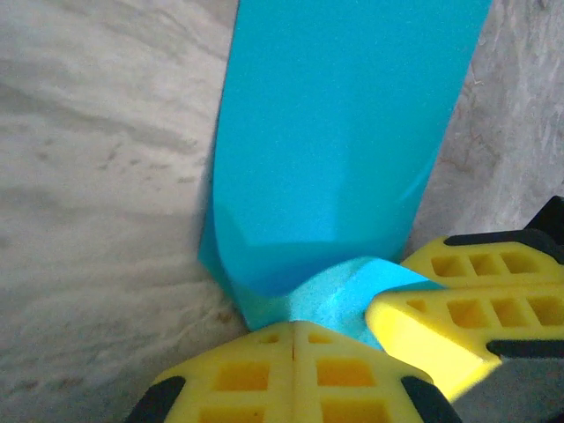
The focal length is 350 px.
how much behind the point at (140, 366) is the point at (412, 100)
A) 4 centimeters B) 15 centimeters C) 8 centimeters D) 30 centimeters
A
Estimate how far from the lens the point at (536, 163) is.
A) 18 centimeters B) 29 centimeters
B
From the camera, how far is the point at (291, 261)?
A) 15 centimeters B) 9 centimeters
B
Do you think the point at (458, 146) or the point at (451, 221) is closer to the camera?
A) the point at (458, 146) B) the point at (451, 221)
A
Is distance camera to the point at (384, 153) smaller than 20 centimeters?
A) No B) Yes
B
